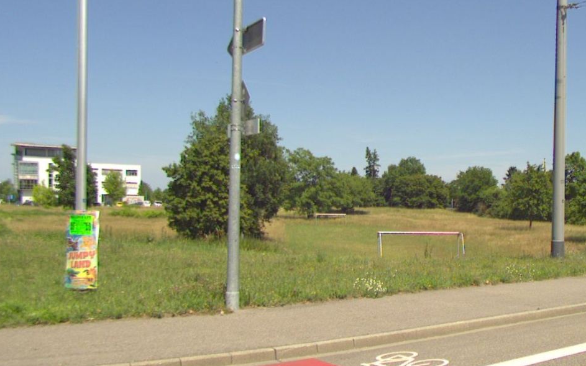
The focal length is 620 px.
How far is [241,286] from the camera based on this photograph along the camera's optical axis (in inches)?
421

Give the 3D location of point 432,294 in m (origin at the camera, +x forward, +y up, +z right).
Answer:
(10.36, -1.86, 2.40)

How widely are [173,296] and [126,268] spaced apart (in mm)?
6162

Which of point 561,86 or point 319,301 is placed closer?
point 319,301

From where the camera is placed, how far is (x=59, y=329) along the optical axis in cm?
763

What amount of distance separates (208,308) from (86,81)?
4264 mm

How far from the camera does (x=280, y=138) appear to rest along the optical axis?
58.3 m

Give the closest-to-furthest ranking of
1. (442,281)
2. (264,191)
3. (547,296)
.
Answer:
(547,296) → (442,281) → (264,191)

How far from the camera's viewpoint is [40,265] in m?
15.6

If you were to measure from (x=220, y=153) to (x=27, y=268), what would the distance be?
3391 cm

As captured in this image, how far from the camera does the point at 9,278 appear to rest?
13266mm

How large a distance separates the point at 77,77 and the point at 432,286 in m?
6.93

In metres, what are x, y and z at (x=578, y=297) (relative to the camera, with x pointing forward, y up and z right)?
(10.32, -1.94, 5.04)

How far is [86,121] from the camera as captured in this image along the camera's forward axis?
1045 centimetres

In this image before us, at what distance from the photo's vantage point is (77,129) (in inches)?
408

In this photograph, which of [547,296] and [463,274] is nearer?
[547,296]

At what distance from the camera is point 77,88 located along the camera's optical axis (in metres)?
10.4

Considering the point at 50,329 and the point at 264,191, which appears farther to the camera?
the point at 264,191

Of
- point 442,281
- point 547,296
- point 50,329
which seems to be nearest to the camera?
point 50,329

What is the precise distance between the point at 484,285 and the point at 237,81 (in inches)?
244

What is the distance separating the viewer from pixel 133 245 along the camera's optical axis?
2124cm

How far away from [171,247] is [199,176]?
28441mm

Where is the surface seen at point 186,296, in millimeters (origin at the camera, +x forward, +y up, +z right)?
(8978, -1569, -1494)
